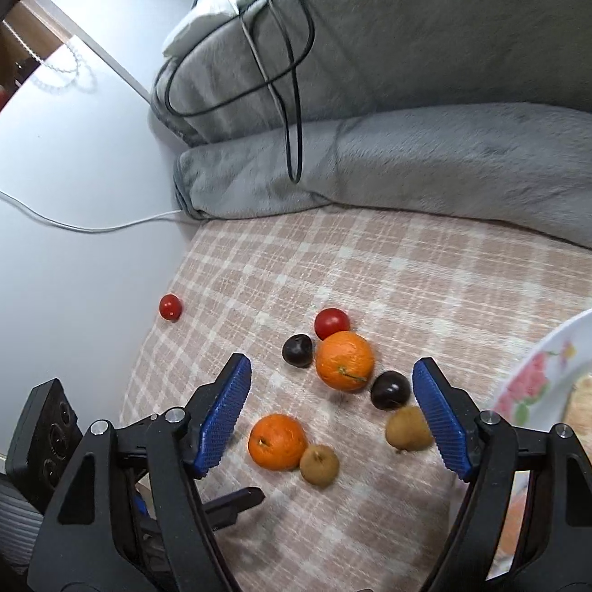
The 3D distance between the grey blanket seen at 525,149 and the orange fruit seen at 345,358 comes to 17.2 cm.
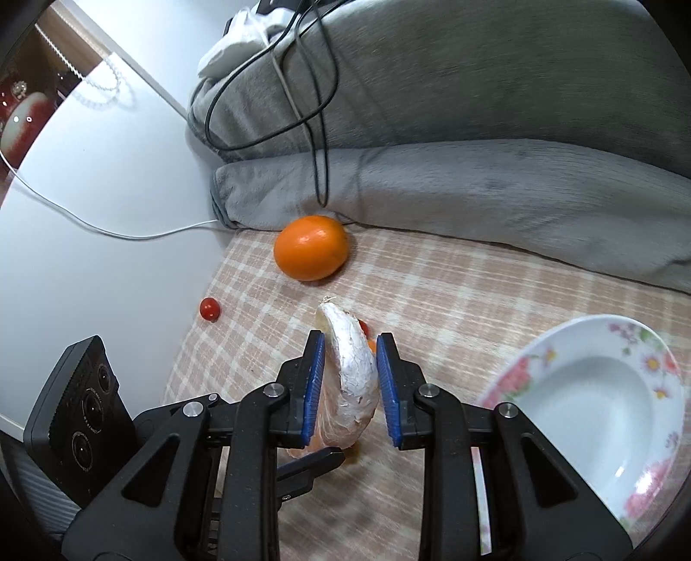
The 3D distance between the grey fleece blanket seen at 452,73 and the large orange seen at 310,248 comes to 19.0 cm.
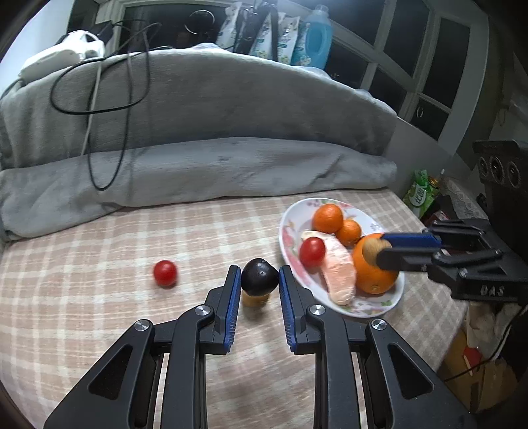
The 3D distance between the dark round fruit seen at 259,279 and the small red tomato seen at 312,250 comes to 10.5 cm.
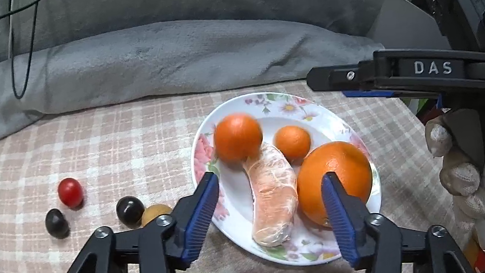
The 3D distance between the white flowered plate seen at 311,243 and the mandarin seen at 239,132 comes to 10.6 cm.
